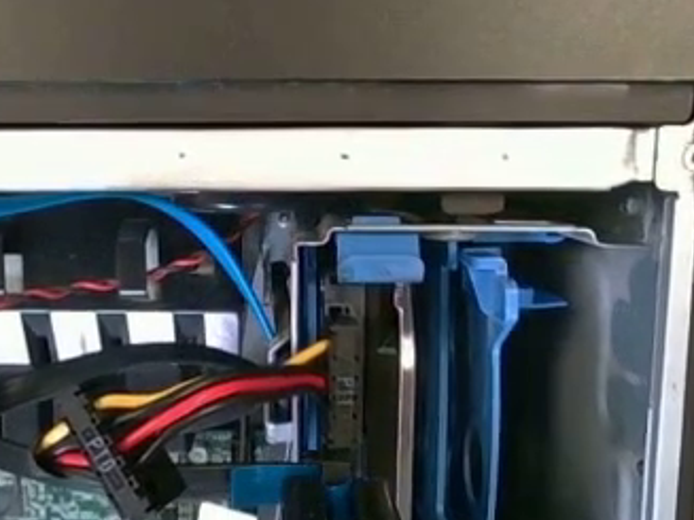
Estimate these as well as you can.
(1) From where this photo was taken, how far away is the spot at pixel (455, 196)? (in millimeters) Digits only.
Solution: 156
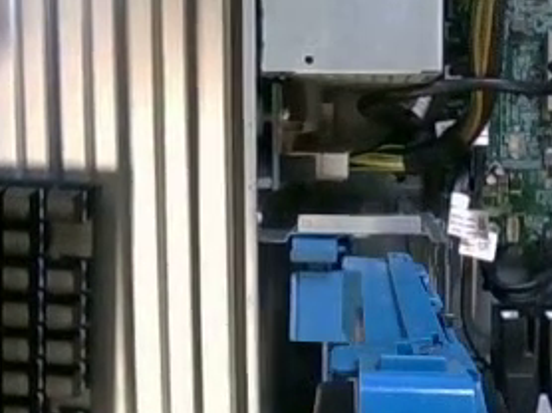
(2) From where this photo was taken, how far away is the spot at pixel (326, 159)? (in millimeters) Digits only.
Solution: 335
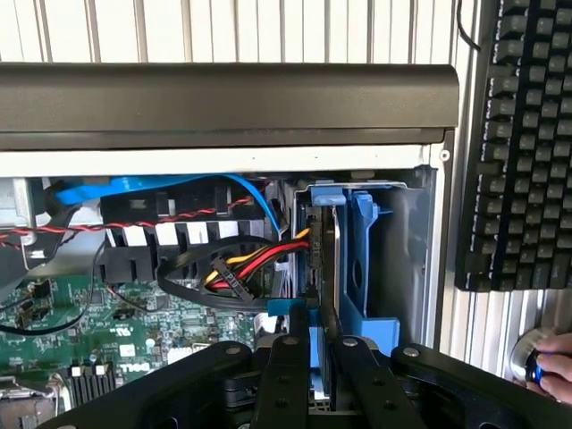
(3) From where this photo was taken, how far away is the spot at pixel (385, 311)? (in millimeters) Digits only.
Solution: 244
